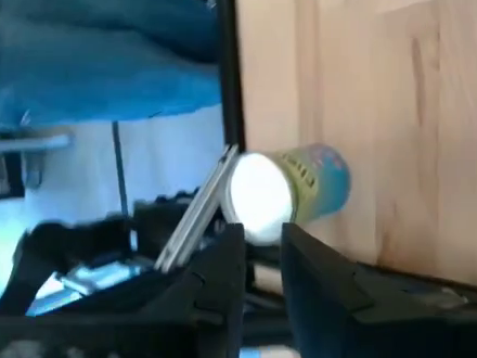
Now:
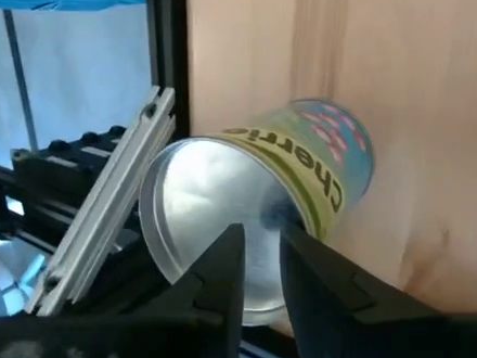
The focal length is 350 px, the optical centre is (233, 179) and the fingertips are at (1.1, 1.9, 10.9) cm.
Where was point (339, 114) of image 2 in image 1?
[325, 149]
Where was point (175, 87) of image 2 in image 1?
[238, 143]
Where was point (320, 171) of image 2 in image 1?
[304, 173]
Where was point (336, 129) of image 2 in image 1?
[319, 156]
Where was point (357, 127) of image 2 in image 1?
[335, 155]
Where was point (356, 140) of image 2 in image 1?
[330, 158]
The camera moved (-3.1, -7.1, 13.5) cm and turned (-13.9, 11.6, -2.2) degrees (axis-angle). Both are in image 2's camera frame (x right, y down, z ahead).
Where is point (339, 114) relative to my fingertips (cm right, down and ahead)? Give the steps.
Same point in image 1: (325, 149)
Lens distortion: small
Corrected for the turn = (325, 149) rotated by (13.9, -11.6, 2.2) degrees = (257, 64)
Parallax in x = 257 - 339 = -82 px
Pixels from centre = 257 - 233 = 24 px
Depth = (focal length * move right - pixels from centre * move ahead) / parallax = (350 * (-3.1) - 24 * 13.5) / (-82) = (-1085 - 324) / (-82) = -1409 / (-82) = 17.2 cm
Right of the camera = (x - centre x) * depth / focal length = (339 - 233) * 17.2 / 350 = 5.2 cm
Down from the camera = (y - centre y) * depth / focal length = (114 - 179) * 17.2 / 350 = -3.2 cm
Offset = (right, down, depth) - fingertips = (5.2, -3.2, 17.2) - (1.1, 1.9, 10.9) = (4.1, -5.1, 6.3) cm
If I closed now, would that point be between the fingertips? no
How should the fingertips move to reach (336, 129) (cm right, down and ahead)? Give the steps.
Same point in image 1: (319, 156)
Lens distortion: small
Corrected for the turn = (319, 156) rotated by (13.9, -11.6, 2.2) degrees = (251, 71)
Parallax in x = 251 - 336 = -85 px
Pixels from centre = 251 - 233 = 18 px
Depth = (focal length * move right - pixels from centre * move ahead) / parallax = (350 * (-3.1) - 18 * 13.5) / (-85) = (-1085 - 243) / (-85) = -1328 / (-85) = 15.6 cm
Right of the camera = (x - centre x) * depth / focal length = (336 - 233) * 15.6 / 350 = 4.6 cm
Down from the camera = (y - centre y) * depth / focal length = (129 - 179) * 15.6 / 350 = -2.2 cm
Offset = (right, down, depth) - fingertips = (4.6, -2.2, 15.6) - (1.1, 1.9, 10.9) = (3.5, -4.1, 4.7) cm
If I closed now, would that point be between the fingertips? no
